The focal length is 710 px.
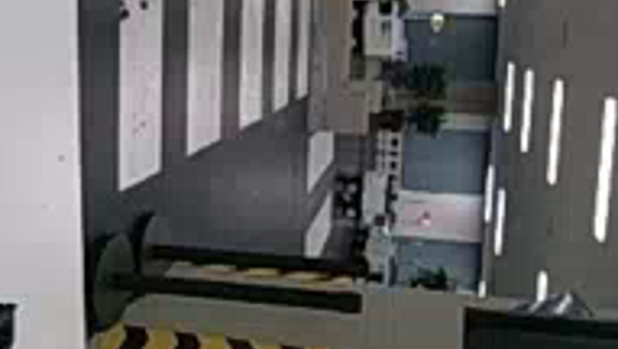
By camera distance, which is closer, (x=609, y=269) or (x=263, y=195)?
(x=263, y=195)

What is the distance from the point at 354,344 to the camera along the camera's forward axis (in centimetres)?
251.3

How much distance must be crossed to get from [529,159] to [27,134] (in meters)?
10.273

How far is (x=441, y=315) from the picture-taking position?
2.795 meters

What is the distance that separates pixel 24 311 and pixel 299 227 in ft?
19.917

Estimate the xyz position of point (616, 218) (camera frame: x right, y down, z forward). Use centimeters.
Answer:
(249.8, 34.4, 591.2)

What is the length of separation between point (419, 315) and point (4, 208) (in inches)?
95.28

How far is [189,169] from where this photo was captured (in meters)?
3.280

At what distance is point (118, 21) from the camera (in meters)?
2.379

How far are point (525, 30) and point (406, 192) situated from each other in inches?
139.54

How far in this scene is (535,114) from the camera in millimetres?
9972

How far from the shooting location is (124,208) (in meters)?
2.577

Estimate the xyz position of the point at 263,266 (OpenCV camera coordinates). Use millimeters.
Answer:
(-179, 349, 2740)

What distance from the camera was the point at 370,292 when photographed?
9.729 ft

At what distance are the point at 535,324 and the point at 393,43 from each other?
7929 mm

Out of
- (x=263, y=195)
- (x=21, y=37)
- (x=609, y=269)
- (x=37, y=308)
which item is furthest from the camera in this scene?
(x=609, y=269)

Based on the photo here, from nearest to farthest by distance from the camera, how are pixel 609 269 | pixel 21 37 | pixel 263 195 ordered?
pixel 21 37, pixel 263 195, pixel 609 269

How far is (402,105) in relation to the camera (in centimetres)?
1250.3

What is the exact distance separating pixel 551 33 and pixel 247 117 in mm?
6126

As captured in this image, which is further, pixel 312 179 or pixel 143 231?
pixel 312 179

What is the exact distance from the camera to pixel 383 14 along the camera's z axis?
923.3 centimetres

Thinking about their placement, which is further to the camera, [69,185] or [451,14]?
[451,14]

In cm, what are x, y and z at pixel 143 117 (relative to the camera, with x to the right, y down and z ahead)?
(-64.0, -22.1, 268.3)
